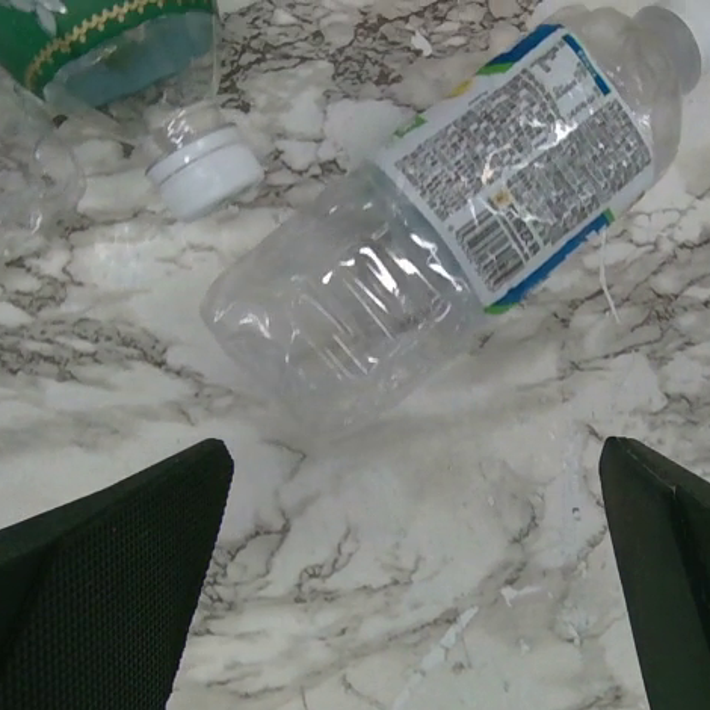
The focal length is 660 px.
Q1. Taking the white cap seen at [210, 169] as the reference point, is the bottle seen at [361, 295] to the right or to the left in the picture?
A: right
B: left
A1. A

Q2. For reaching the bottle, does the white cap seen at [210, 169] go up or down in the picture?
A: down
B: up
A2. A

